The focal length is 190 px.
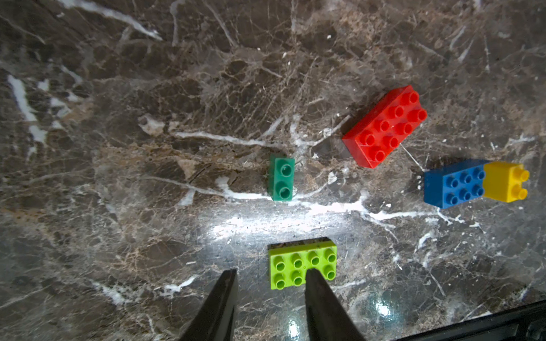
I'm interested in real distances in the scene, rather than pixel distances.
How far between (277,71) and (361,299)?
23.2 cm

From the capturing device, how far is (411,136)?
18.6cm

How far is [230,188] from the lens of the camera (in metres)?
0.16

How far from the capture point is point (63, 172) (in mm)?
131

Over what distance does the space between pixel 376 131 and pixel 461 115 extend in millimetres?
119

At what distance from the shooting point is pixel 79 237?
0.457ft

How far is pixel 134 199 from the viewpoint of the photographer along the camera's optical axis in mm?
143

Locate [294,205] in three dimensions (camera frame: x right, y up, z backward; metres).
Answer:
(0.021, -0.030, -0.172)

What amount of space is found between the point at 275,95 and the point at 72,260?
0.631 ft

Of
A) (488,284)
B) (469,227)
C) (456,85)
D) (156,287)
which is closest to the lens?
(156,287)

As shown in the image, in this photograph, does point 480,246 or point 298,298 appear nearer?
point 298,298

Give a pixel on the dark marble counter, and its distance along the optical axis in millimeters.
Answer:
(118, 88), 130 millimeters

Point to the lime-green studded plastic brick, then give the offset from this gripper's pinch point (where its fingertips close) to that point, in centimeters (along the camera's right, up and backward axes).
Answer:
(292, 262), offset (1.9, -2.6, -7.5)

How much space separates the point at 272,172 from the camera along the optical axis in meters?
0.15

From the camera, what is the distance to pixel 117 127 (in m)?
0.13

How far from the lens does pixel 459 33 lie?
7.05 inches

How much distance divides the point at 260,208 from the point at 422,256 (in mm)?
198

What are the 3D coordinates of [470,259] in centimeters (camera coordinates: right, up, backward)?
(24.6, -10.3, -23.5)

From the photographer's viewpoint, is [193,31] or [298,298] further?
[298,298]
